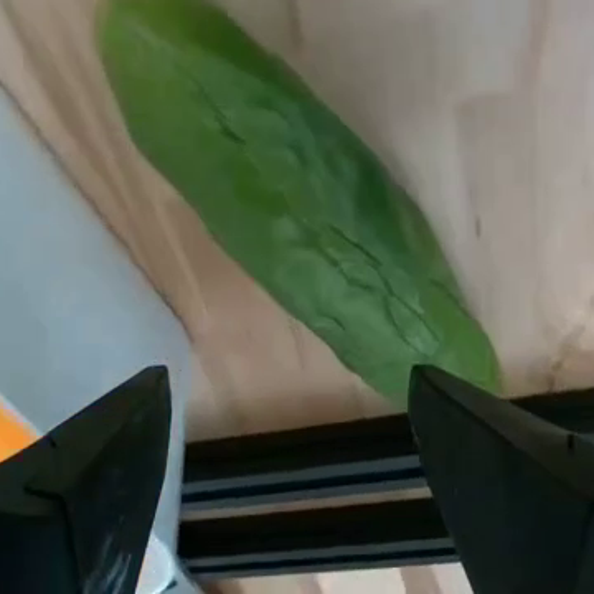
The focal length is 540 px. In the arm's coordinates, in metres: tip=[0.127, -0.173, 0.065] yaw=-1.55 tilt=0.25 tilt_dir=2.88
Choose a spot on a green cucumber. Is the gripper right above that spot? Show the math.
Green cucumber: pixel (301, 215)
Spot straight below the gripper: (294, 286)
Error right in the picture ≈ 0.000 m
Error up in the picture ≈ 0.020 m
Picture right, in the arm's axes = (cos(yaw), sin(yaw)) = (cos(-1.55), sin(-1.55)) = (0.021, -1.000)
Picture up, in the arm's axes = (-sin(yaw), cos(yaw)) = (1.000, 0.021)
Move = error right × picture right + error up × picture up = 0.000 × (0.021, -1.000) + 0.020 × (1.000, 0.021) = (0.020, 0.000) m
New position = tip + move = (0.127, -0.173) + (0.020, 0.000) = (0.147, -0.173) m
Distance to move = √(0.020² + 0.000²) = 0.02000 m
Lined up (within 0.02 m)? 0.02000 ≥ 0.02, so no
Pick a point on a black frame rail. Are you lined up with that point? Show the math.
Black frame rail: pixel (350, 527)
Spot straight below the gripper: (294, 286)
Error right in the picture ≈ 0.033 m
Error up in the picture ≈ -0.142 m
Picture right, in the arm's axes = (cos(yaw), sin(yaw)) = (cos(-1.55), sin(-1.55)) = (0.021, -1.000)
Picture up, in the arm's axes = (-sin(yaw), cos(yaw)) = (1.000, 0.021)
Move = error right × picture right + error up × picture up = 0.033 × (0.021, -1.000) + (-0.142) × (1.000, 0.021) = (-0.141, -0.036) m
New position = tip + move = (0.127, -0.173) + (-0.141, -0.036) = (-0.014, -0.209) m
Distance to move = √((-0.141)² + (-0.036)²) = 0.146 m
Lined up (within 0.02 m)? 0.146 ≥ 0.02, so no
